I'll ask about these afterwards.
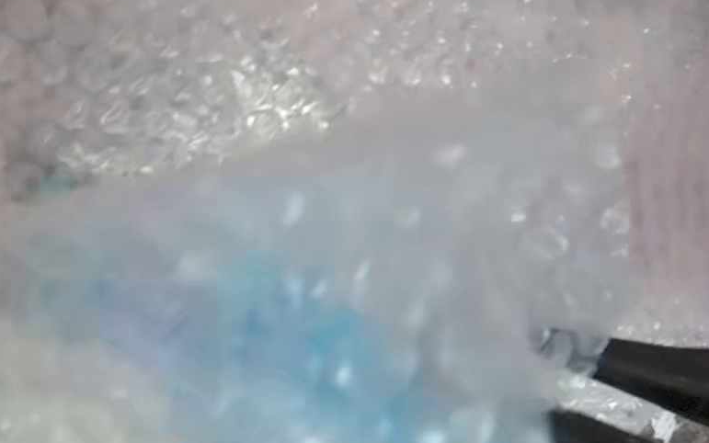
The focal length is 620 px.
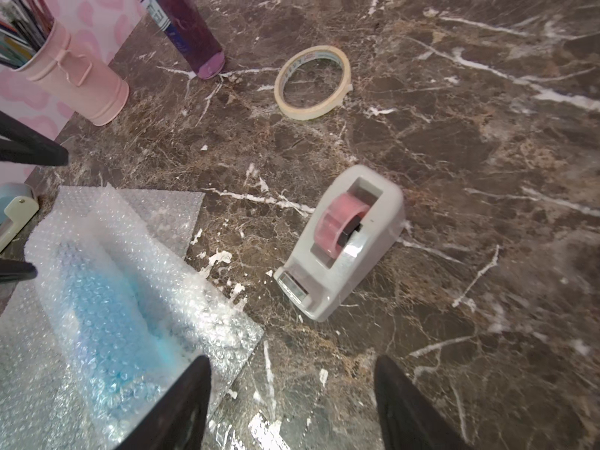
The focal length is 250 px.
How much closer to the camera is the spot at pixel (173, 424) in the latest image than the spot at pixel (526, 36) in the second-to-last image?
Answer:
14.8 centimeters
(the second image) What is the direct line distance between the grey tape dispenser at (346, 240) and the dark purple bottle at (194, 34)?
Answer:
around 32.4 centimeters
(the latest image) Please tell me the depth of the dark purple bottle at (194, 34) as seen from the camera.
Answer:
around 32.1 centimeters
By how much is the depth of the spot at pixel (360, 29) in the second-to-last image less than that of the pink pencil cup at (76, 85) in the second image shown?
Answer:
17.9 centimeters
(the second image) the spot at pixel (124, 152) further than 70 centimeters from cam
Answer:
no
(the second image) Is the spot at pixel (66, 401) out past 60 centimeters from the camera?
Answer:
no
